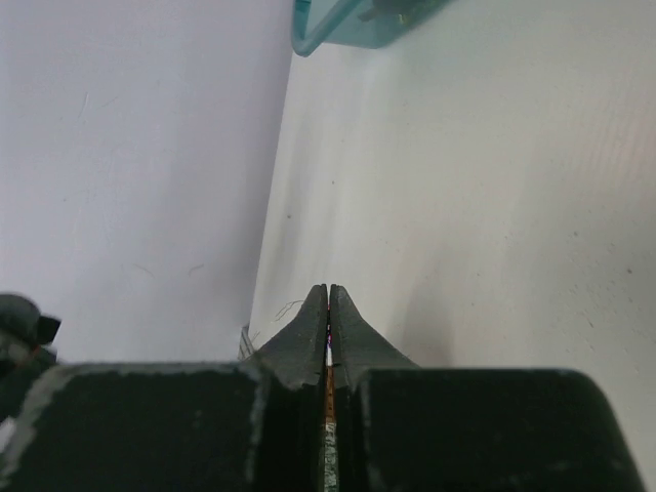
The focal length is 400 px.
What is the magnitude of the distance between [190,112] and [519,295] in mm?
694

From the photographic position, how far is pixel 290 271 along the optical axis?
0.605 m

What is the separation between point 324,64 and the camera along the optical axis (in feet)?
1.889

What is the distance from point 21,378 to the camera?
11.39 inches

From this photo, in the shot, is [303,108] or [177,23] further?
[177,23]

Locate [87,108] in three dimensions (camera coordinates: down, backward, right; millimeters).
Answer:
(-241, -681, -421)

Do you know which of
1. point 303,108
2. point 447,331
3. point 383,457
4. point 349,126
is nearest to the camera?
point 383,457

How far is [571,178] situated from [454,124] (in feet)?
0.367

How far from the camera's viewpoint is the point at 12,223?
678mm

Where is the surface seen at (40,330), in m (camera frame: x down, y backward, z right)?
(0.070, -0.339, -0.250)

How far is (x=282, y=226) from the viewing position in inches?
26.57

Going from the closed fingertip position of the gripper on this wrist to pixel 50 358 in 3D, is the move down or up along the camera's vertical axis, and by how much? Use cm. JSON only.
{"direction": "down", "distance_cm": 6.6}

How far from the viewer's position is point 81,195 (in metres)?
0.705

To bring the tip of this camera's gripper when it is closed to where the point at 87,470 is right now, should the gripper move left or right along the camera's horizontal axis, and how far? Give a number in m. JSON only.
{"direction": "left", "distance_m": 0.017}

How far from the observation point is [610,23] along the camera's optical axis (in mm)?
193

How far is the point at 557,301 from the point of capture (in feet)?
0.662

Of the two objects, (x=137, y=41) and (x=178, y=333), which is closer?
(x=137, y=41)

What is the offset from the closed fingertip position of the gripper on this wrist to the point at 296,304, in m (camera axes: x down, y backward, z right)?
(0.062, -0.415, -0.049)

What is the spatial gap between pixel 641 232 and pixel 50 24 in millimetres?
830

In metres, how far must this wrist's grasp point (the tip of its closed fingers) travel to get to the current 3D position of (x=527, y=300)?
0.128

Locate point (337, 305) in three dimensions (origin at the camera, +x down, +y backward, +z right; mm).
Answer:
(17, -120, 2)

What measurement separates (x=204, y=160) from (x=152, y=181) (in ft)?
0.340

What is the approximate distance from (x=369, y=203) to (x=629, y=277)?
25.5cm

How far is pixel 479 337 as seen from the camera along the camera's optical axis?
0.247 m

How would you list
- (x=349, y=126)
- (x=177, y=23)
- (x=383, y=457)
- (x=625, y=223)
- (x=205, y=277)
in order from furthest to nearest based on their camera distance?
(x=205, y=277), (x=177, y=23), (x=349, y=126), (x=625, y=223), (x=383, y=457)

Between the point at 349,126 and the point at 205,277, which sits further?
the point at 205,277

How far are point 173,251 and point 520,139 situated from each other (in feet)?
2.283
